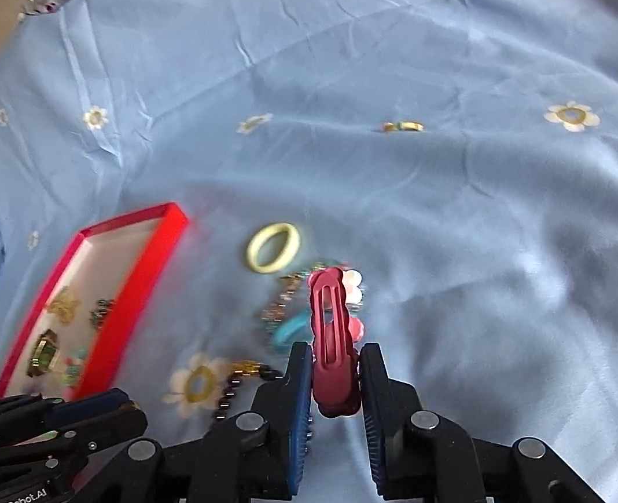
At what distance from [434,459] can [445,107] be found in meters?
0.29

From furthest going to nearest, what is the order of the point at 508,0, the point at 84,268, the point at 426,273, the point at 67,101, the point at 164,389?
the point at 67,101 → the point at 84,268 → the point at 508,0 → the point at 164,389 → the point at 426,273

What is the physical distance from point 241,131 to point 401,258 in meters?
0.29

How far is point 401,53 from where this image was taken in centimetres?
34.7

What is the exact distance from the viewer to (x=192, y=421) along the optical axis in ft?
0.60

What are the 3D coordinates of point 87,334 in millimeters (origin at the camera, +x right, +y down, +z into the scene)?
(-220, 80, 297)

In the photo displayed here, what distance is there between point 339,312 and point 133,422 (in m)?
0.14

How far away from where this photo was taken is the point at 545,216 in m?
0.16

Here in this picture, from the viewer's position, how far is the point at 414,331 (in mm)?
161

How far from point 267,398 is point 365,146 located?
0.713 ft

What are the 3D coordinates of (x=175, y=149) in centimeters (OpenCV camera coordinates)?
(-19.0, -14.4, 46.5)

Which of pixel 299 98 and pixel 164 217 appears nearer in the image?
pixel 164 217

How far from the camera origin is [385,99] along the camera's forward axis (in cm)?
31.9

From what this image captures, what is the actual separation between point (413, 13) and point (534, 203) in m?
0.32

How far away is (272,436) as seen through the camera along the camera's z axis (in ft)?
0.24

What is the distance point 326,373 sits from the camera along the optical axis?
0.360 feet

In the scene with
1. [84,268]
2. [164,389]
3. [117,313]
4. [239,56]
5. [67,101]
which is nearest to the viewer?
[164,389]

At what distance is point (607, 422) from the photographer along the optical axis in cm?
8.7

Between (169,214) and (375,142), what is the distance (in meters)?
0.19

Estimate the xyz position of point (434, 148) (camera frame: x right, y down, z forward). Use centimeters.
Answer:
(8.4, -7.0, 22.3)

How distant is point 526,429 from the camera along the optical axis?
0.334ft

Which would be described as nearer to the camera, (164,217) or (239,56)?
(164,217)

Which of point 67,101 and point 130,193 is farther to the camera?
point 67,101
